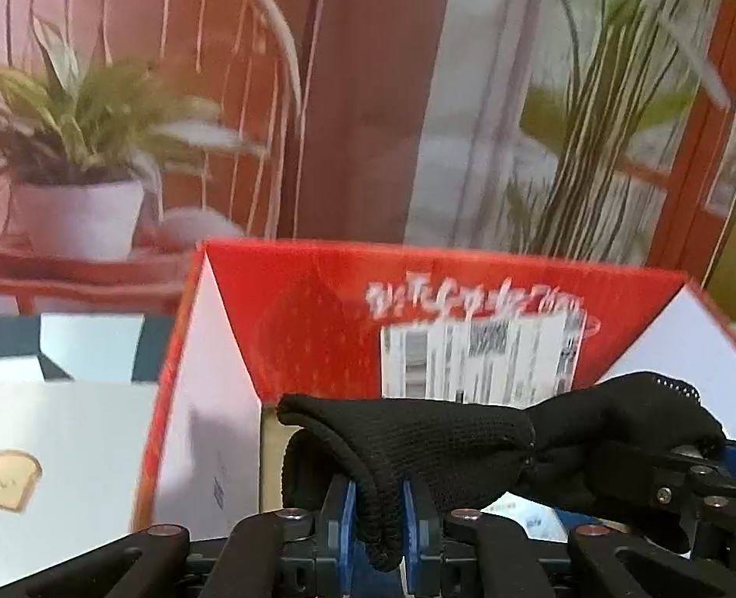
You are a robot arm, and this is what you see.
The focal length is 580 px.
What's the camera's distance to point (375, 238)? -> 0.583 m
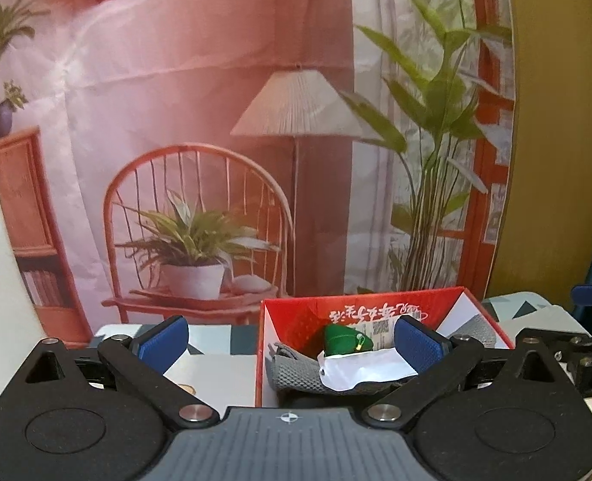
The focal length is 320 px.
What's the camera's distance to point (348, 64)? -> 0.510 m
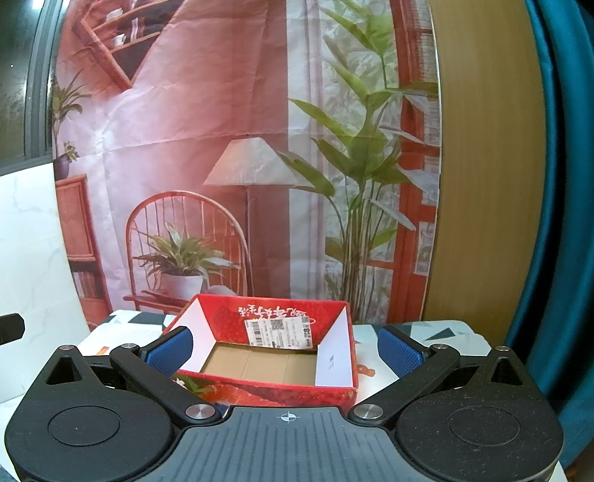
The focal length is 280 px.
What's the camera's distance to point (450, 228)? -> 0.668 m
